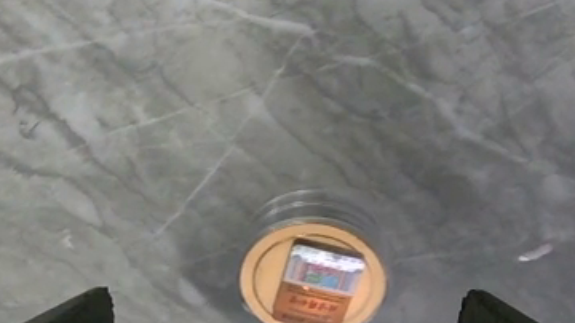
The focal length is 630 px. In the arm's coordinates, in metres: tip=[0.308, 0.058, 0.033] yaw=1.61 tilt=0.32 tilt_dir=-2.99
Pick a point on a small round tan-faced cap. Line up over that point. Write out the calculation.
Small round tan-faced cap: pixel (313, 277)
Where the gripper would land: (289, 277)
Offset right in the image ≈ 0.007 m
Offset up in the image ≈ 0.000 m
Image right, in the arm's axes = (cos(yaw), sin(yaw)) = (cos(1.61), sin(1.61)) = (-0.039, 0.999)
Image up, in the arm's axes = (-sin(yaw), cos(yaw)) = (-0.999, -0.039)
Move = offset right * image right + offset up * image up = 0.007 * (-0.039, 0.999) + 0.000 * (-0.999, -0.039) = (0.000, 0.007) m
New position = tip + move = (0.308, 0.058) + (0.000, 0.007) = (0.308, 0.065) m
Length of the move = sqrt(0.000^2 + 0.007^2) = 0.007 m
Lined up already (within 0.02 m)? 0.007 < 0.02, so yes
